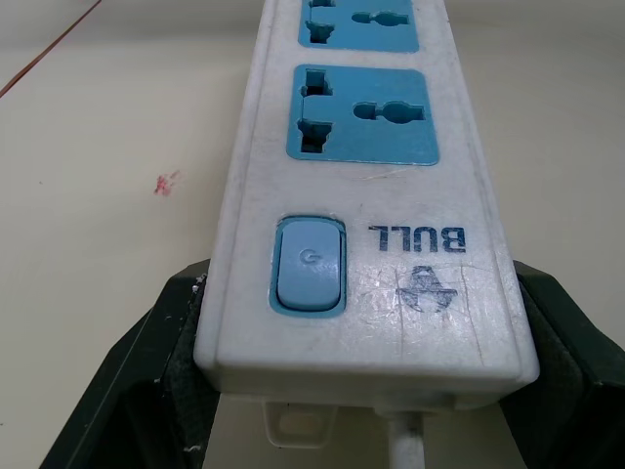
[INFO] pixel <515, 295> to pixel <172, 303> dist (cm): 6
[INFO] Euclidean pixel <365, 160>–pixel <314, 319> (cm): 3
[INFO] sensor-to-pixel <281, 297> distance (cm): 6
